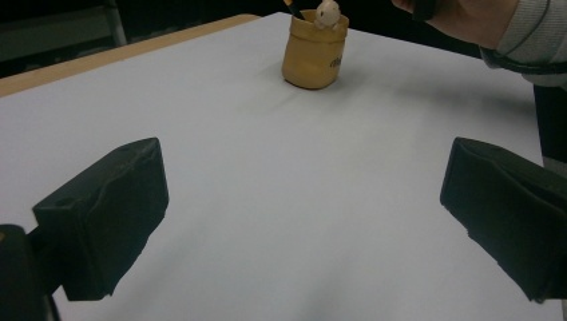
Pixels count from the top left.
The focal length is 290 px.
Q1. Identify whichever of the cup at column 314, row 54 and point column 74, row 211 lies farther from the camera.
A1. cup at column 314, row 54

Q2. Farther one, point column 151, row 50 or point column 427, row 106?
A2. point column 151, row 50

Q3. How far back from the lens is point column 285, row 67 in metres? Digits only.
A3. 0.363

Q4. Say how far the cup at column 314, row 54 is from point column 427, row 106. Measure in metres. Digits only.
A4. 0.155

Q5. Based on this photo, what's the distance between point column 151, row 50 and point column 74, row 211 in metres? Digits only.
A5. 0.502

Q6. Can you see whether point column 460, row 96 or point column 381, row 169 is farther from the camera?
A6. point column 460, row 96

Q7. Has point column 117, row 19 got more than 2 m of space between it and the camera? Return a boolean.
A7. False

